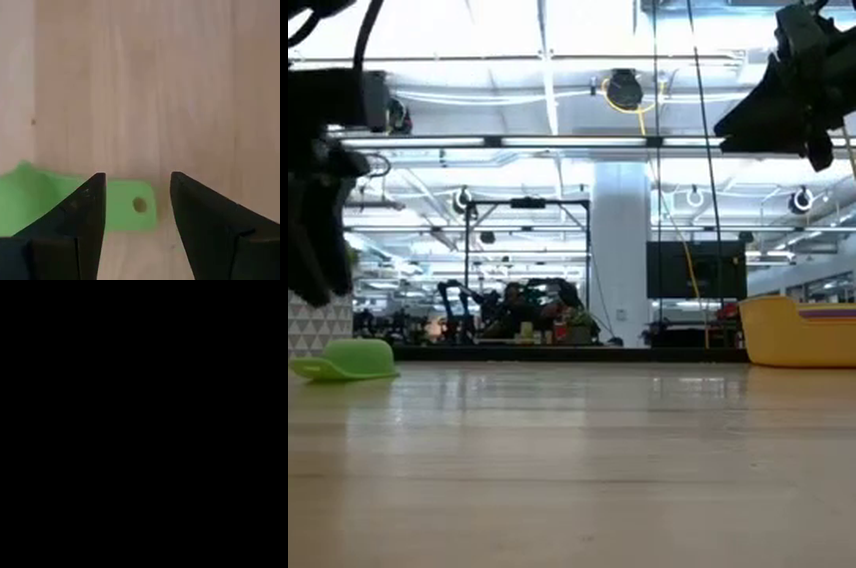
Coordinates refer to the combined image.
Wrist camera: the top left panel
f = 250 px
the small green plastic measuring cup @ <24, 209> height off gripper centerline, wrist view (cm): 4.9 down
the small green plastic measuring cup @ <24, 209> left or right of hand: left
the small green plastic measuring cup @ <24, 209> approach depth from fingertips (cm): 5.3
